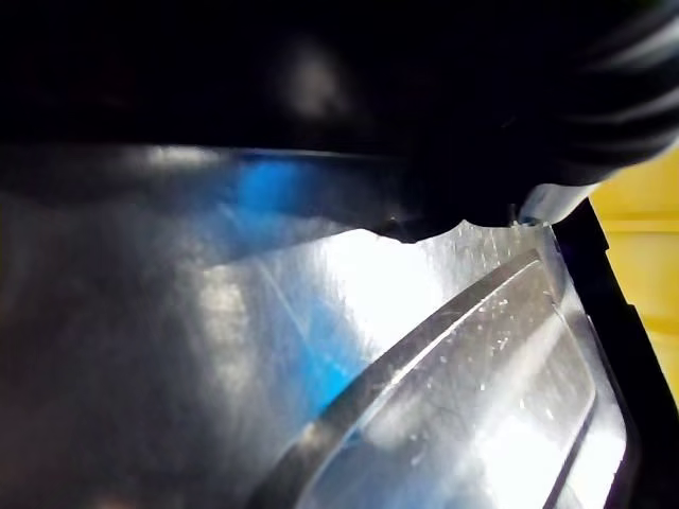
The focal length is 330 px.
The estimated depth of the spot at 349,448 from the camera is 0.067 m.
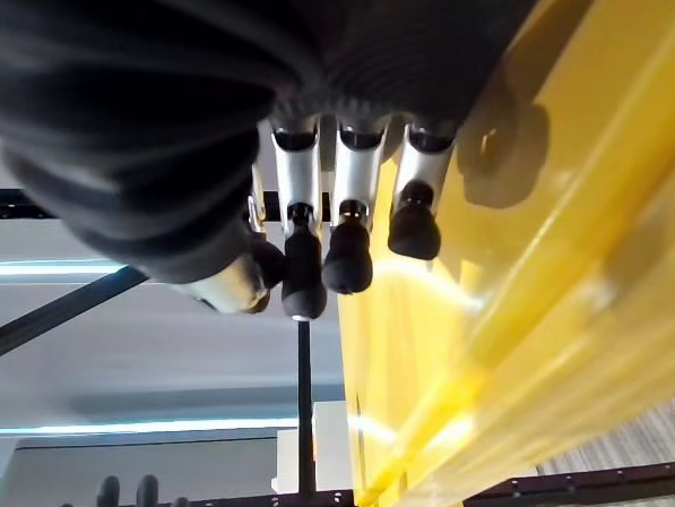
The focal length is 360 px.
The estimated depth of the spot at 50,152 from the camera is 0.054 m.
